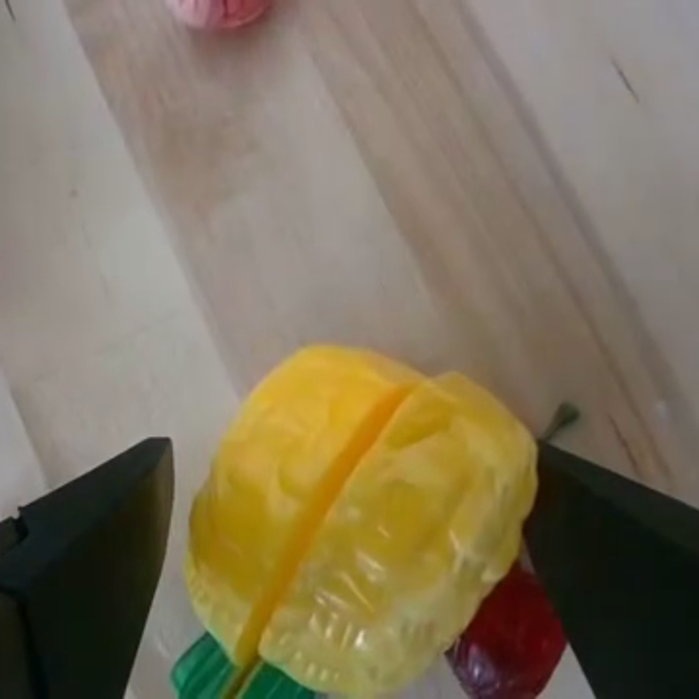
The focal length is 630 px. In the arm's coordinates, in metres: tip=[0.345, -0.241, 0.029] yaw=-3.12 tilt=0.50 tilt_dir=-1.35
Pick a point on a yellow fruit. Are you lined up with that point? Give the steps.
Yellow fruit: pixel (360, 515)
Spot straight below the gripper: (344, 465)
Offset right in the picture ≈ 0.002 m
Offset up in the picture ≈ -0.006 m
Picture right, in the arm's axes = (cos(yaw), sin(yaw)) = (cos(-3.12), sin(-3.12)) = (-1.000, -0.022)
Picture up, in the arm's axes = (-sin(yaw), cos(yaw)) = (0.022, -1.000)
Move = offset right · picture right + offset up · picture up = 0.002 · (-1.000, -0.022) + (-0.006) · (0.022, -1.000) = (-0.002, 0.006) m
Target = tip + move = (0.345, -0.241) + (-0.002, 0.006) = (0.343, -0.235) m
Distance to move = √((-0.002)² + 0.006²) = 0.006 m
Lined up (within 0.02 m)? 0.006 < 0.02, so yes
